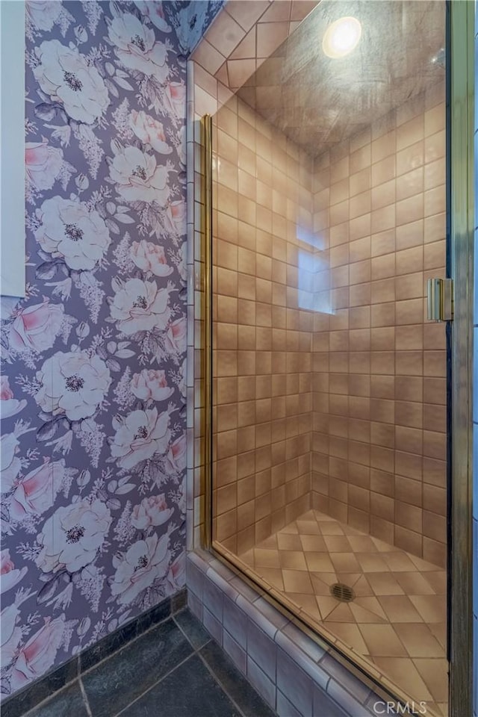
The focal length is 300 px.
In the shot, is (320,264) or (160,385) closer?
(160,385)

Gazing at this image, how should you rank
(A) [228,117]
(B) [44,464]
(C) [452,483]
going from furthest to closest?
(A) [228,117], (B) [44,464], (C) [452,483]

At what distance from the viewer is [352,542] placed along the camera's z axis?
138 cm

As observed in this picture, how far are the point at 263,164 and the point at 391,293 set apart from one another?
828 millimetres

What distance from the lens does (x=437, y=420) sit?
121 cm

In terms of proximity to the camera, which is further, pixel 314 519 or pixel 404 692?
pixel 314 519

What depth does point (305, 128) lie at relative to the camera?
1.41 metres

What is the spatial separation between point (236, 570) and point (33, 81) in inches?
59.9

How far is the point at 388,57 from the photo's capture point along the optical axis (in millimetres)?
1187

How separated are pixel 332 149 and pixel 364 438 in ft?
4.74

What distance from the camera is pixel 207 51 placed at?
1.05m

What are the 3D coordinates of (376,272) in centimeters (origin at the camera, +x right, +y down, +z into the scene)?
(65, -41, 142)

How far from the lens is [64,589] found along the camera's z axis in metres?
0.81

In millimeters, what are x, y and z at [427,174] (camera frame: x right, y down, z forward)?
(780, -761, 1232)

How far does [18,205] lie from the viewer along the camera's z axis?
74 cm

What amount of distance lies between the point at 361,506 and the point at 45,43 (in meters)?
2.03

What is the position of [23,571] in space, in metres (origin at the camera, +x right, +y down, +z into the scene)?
(-0.54, 0.54, 0.75)

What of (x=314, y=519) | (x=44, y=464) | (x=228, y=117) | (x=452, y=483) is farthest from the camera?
(x=314, y=519)

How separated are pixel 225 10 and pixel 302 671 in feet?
6.10

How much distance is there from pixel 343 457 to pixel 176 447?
36.0 inches

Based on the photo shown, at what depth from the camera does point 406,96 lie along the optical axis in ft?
4.11

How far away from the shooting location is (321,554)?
129 cm
